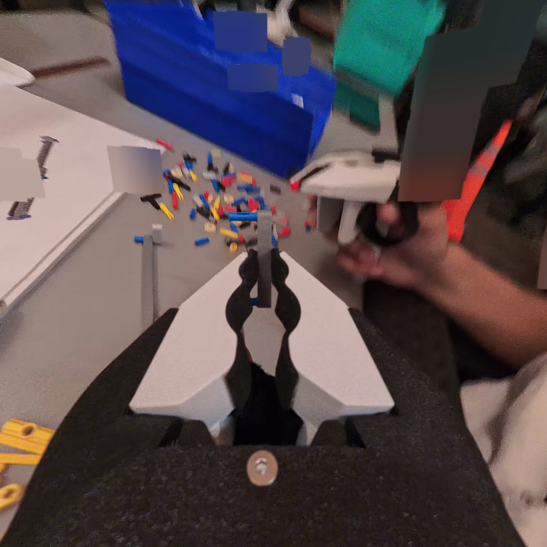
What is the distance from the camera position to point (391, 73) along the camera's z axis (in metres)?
1.063

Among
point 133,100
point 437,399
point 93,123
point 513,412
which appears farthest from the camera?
point 133,100

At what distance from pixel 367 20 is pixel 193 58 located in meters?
0.977

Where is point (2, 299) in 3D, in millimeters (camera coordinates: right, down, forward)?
(-184, 18, 173)

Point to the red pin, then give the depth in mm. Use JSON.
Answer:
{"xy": [295, 184], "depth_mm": 173}

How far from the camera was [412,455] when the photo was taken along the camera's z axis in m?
0.054

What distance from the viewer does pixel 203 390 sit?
6.6cm

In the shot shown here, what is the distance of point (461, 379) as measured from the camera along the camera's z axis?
34.5 cm

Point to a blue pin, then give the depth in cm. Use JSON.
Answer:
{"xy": [240, 216], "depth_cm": 18.3}

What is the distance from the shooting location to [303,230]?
342 mm

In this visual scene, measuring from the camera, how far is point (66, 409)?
0.495 feet

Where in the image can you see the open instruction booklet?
(38,175)

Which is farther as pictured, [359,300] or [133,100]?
[133,100]

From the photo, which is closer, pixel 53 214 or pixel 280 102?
pixel 53 214

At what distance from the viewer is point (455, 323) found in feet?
1.132

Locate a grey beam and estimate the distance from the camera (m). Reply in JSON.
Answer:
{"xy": [264, 243], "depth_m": 0.147}

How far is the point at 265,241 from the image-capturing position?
147mm

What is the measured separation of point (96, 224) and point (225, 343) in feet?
0.756

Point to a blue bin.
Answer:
(224, 91)

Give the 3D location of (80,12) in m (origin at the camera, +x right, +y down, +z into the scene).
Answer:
(-0.390, -0.524, 0.546)

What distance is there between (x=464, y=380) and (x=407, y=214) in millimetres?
280

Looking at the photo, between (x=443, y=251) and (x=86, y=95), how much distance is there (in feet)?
1.601
